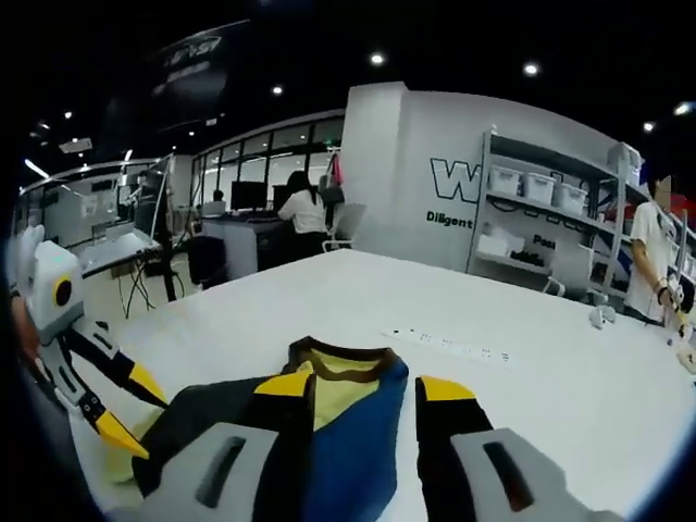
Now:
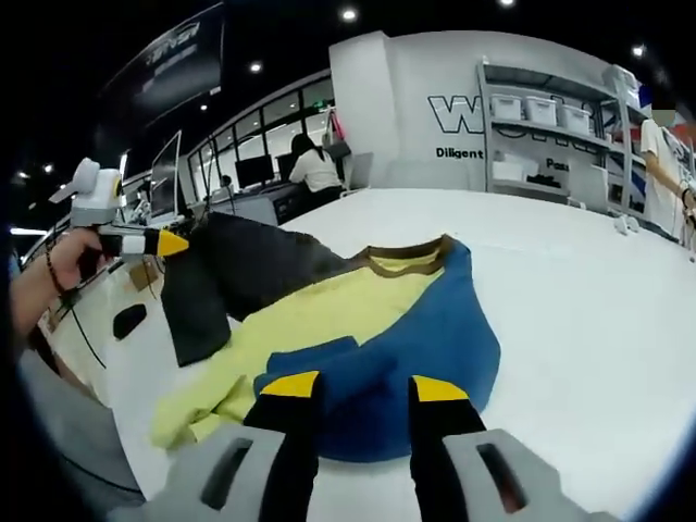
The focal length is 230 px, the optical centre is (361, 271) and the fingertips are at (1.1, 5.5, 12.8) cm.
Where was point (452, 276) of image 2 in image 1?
[382, 395]
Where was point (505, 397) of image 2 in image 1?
[392, 521]
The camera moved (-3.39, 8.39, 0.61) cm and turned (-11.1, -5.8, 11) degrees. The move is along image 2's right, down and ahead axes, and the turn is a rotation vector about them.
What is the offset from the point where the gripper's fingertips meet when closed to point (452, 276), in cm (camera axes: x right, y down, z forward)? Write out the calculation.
Match in image 1: (382, 395)
Lens distortion: too large to triangulate
Estimated depth ≈ 25.1 cm
Right of the camera ≈ 10.5 cm
Down from the camera ≈ 0.6 cm
From the fingertips = (right, down, depth) - fingertips = (10.5, 0.6, 25.1) - (1.1, 5.5, 12.8) = (9.4, -4.9, 12.3) cm
Between the fingers? no
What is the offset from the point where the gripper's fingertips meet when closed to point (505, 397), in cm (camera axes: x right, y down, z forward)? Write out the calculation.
Match in image 1: (392, 521)
Lens distortion: significant, but it mostly cancels in the depth
Without the rotation = (392, 521) rotated by (11.1, 5.8, -11) degrees = (446, 434)
Shift in x = 446 - 505 = -59 px
Pixels from centre = 446 - 361 = 85 px
Depth = (focal length · move right - pixels from centre · move ahead) / shift = (230 · (-3.39) - 85 · 0.61) / (-59) = (-779.7 - 51.85) / (-59) = -831.55 / (-59) = 14.1 cm
Right of the camera ≈ 11.8 cm
Down from the camera ≈ 10.3 cm
From the fingertips = (right, down, depth) - fingertips = (11.8, 10.3, 14.1) - (1.1, 5.5, 12.8) = (10.7, 4.8, 1.3) cm
Between the fingers? no
